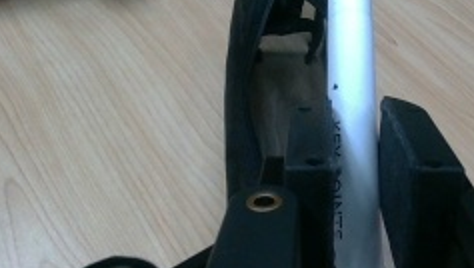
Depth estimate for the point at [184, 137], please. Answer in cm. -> 29.7 cm
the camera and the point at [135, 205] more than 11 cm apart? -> Yep
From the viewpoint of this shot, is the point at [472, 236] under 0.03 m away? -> Nope
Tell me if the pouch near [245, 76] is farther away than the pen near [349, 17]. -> Yep
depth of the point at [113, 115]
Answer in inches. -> 12.2 in
